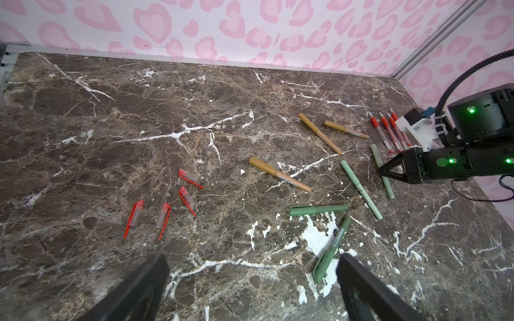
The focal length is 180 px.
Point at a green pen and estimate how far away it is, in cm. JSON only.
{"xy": [325, 260], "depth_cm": 30.8}
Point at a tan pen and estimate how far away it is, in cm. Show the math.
Pixel: (257, 163)
Endpoints: (249, 159), (310, 190)
Apparent span = √((310 − 249)² + (190 − 159)²) = 68 px
True span ≈ 13.9 cm
Depth = focal length × true span ÷ apparent span = 180 × 13.9 ÷ 68 = 36.8 cm
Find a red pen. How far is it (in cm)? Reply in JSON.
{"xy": [384, 119], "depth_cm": 55.2}
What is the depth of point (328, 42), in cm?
55.2
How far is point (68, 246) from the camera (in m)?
0.23
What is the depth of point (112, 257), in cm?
24.1
